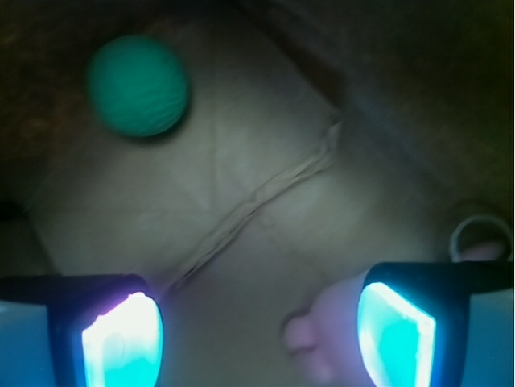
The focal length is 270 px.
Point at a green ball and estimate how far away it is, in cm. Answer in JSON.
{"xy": [137, 76], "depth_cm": 10.2}
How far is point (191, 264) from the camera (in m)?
0.13
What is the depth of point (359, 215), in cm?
13.0
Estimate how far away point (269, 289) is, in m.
0.13
